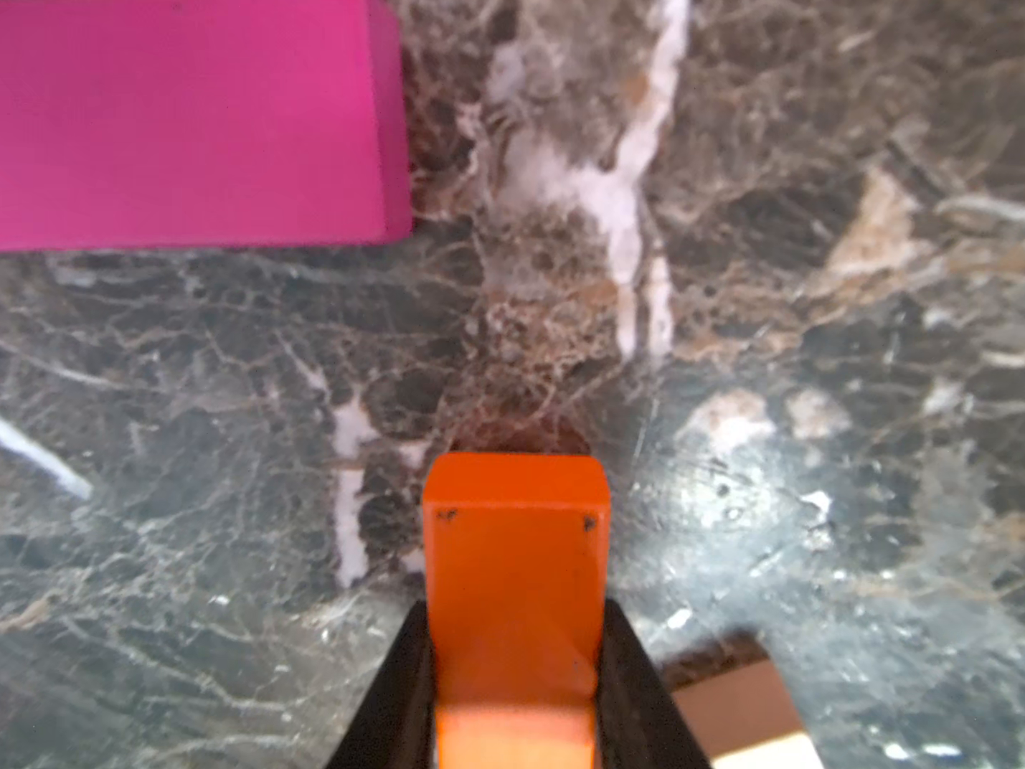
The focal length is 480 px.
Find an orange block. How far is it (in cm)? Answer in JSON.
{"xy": [514, 513], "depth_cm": 7.4}
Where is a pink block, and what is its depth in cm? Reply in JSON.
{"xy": [199, 116], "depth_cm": 6.0}
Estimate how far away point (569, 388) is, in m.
0.084
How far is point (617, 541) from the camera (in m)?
0.093
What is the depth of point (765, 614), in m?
0.096
